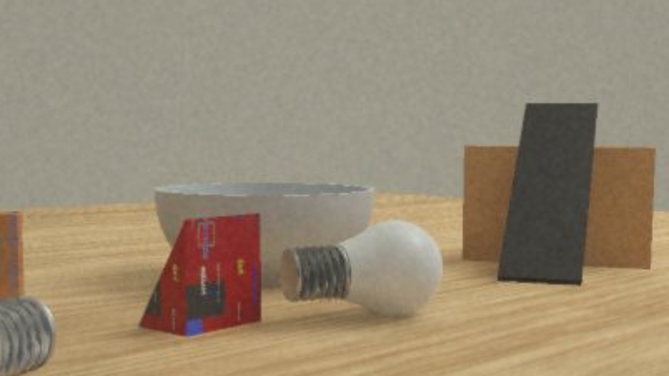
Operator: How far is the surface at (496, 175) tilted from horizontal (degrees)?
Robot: 90°
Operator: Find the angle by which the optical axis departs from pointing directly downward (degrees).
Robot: 87°
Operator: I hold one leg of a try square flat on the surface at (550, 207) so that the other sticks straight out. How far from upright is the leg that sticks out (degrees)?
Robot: 43°
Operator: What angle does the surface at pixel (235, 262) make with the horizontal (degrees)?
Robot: 90°
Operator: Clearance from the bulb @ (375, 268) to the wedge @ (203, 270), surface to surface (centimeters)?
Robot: 0.9 centimeters
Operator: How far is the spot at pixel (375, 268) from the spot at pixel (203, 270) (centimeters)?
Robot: 7.8 centimeters
